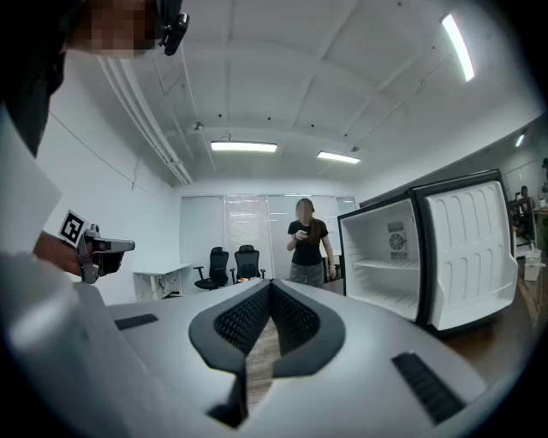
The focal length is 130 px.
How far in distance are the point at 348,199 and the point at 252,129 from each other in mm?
3666

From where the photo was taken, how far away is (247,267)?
255.2 cm

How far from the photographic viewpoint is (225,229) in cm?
305.0

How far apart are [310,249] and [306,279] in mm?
385

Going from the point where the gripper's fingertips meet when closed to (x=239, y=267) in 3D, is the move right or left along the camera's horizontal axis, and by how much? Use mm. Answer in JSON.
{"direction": "left", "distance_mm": 712}

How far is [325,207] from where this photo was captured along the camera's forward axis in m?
3.750

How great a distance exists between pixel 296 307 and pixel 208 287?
2618 millimetres

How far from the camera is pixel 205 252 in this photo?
2.833 metres

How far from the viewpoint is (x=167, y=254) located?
239.8cm

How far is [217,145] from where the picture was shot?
206.8cm

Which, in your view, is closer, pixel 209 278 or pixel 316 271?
pixel 316 271

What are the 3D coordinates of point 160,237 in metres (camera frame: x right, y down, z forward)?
(-2.471, 0.404, 2.265)

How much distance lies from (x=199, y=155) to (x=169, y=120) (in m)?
1.314

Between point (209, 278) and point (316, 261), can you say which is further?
point (209, 278)

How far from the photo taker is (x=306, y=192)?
3709mm

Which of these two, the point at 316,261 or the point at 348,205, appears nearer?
the point at 316,261

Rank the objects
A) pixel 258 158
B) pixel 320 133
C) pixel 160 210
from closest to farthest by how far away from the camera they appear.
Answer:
pixel 160 210
pixel 320 133
pixel 258 158

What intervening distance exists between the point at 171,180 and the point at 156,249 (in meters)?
1.897

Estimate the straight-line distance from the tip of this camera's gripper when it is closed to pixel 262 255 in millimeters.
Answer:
3124

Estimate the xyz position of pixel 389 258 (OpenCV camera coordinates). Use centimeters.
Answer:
(60.9, 21.2, 53.7)

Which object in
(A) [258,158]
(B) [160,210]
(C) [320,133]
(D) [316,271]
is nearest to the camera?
(D) [316,271]

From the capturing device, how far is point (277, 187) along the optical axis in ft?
11.680

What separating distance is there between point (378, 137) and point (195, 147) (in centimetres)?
498.5

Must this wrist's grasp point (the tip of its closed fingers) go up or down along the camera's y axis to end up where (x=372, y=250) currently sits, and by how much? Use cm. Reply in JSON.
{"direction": "down", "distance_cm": 13.3}

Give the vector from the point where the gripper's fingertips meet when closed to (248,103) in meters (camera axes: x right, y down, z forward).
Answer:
(-0.506, -2.382, 1.953)

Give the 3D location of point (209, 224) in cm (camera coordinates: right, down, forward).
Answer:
(-160.2, 14.1, 299.4)

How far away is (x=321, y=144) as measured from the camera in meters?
3.133
